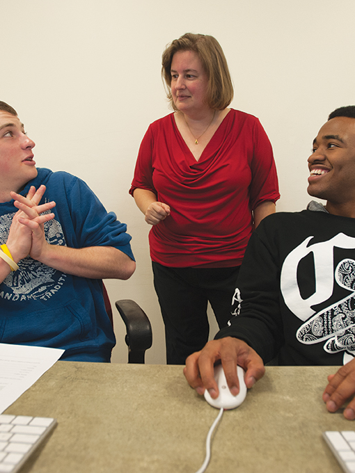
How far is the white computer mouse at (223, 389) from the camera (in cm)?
56.3
